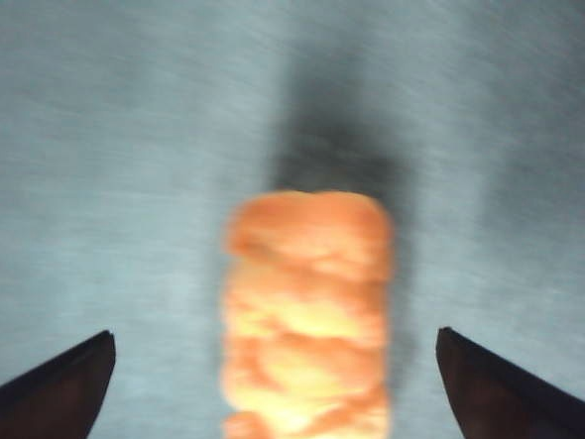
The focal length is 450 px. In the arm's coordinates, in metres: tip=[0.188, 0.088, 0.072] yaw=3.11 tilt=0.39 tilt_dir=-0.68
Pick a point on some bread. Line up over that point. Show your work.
Bread: at (307, 338)
Where the gripper would land: (290, 330)
Error right in the picture ≈ 0.005 m
Error up in the picture ≈ -0.003 m
Picture right, in the arm's axes = (cos(yaw), sin(yaw)) = (cos(3.11), sin(3.11)) = (-1.000, 0.032)
Picture up, in the arm's axes = (-sin(yaw), cos(yaw)) = (-0.032, -1.000)
Move = error right * picture right + error up * picture up = 0.005 * (-1.000, 0.032) + (-0.003) * (-0.032, -1.000) = (-0.005, 0.003) m
New position = tip + move = (0.188, 0.088) + (-0.005, 0.003) = (0.183, 0.091) m
Distance to move = sqrt((-0.005)^2 + 0.003^2) = 0.006 m
Lined up already (within 0.02 m)? 0.006 < 0.02, so yes
